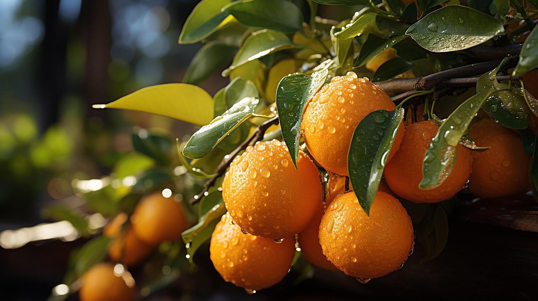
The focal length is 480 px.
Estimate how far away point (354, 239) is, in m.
0.269
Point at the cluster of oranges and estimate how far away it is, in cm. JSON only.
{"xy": [341, 216], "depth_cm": 27.5}
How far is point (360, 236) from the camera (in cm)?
26.8
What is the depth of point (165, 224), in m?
0.509
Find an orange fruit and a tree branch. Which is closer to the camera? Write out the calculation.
Orange fruit: at (341, 119), depth ≈ 26.7 cm
Tree branch: at (232, 154), depth ≈ 34.8 cm
Comparison: 26.7 < 34.8
Answer: orange fruit
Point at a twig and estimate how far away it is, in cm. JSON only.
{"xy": [443, 85], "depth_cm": 30.1}
